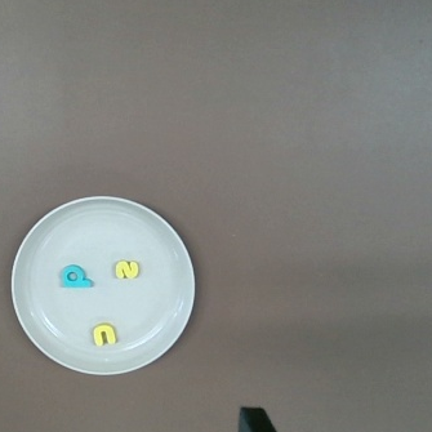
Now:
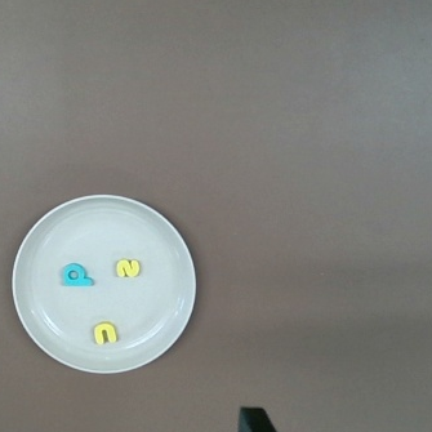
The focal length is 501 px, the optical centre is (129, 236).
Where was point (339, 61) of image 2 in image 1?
[338, 62]
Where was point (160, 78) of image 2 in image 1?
[159, 79]
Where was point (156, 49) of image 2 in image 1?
[155, 51]
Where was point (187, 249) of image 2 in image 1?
[186, 250]
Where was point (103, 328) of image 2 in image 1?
[103, 329]
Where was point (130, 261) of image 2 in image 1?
[129, 262]
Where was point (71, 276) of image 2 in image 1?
[70, 278]
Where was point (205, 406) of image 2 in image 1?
[205, 408]
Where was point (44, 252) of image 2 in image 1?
[43, 253]
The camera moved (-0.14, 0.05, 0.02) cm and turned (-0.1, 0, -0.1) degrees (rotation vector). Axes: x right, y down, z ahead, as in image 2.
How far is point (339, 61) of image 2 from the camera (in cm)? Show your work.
Same point in image 1: (338, 62)
Lens distortion: small
With the camera's turn undone = (338, 62) rotated by (0.1, 0, 0.1) degrees = (338, 61)
Parallax in x = 338 - 339 = -1 px, too small to triangulate
Depth ≈ 52.1 cm
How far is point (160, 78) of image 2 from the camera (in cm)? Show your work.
Same point in image 1: (159, 79)
Lens distortion: small
With the camera's turn undone = (159, 79) rotated by (0.1, 0, 0.1) degrees = (159, 78)
Parallax in x = 159 - 160 = -1 px, too small to triangulate
Depth ≈ 52.8 cm
